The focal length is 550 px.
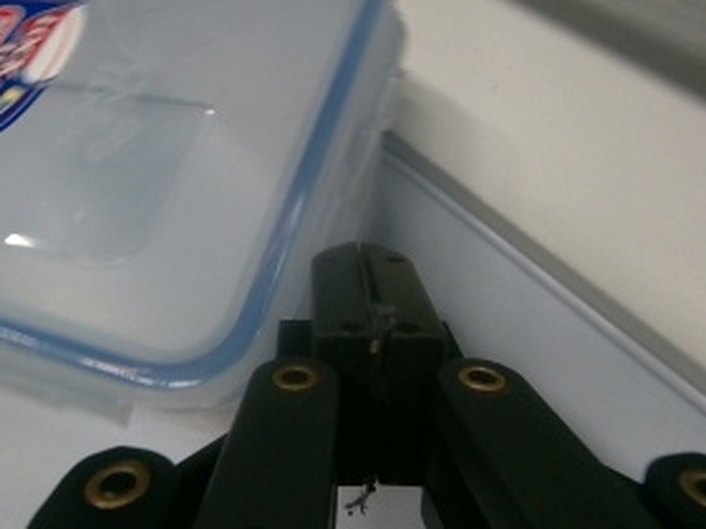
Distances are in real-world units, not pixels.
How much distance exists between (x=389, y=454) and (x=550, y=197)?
0.113 m

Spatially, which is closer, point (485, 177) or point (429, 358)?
point (429, 358)

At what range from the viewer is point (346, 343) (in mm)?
81

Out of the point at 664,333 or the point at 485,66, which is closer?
the point at 664,333

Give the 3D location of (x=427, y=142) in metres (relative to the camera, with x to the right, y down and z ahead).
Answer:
(0.024, -0.040, 0.183)

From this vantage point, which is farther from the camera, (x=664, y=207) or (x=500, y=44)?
(x=500, y=44)

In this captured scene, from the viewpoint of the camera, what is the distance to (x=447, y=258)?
17.4 centimetres

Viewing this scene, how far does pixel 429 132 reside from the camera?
18.5 centimetres

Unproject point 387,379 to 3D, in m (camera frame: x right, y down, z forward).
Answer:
(0.005, 0.017, 0.082)

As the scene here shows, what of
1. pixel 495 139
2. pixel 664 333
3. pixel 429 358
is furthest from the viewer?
pixel 495 139

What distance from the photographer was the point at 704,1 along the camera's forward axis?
0.205m

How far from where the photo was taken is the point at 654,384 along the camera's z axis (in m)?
0.154

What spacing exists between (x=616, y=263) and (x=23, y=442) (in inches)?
6.94

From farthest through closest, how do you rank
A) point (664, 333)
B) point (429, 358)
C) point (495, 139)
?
1. point (495, 139)
2. point (664, 333)
3. point (429, 358)

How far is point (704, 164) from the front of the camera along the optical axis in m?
0.172

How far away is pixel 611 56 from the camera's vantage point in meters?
0.195

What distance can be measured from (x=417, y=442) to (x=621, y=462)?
88 millimetres

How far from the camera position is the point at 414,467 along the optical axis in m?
0.083

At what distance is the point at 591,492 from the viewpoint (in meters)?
0.057

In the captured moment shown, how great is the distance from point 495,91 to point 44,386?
0.569ft

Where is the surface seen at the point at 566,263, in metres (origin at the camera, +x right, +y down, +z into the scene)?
(0.060, 0.000, 0.160)

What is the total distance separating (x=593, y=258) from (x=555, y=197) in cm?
2.2

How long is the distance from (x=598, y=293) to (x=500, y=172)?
1.83 inches
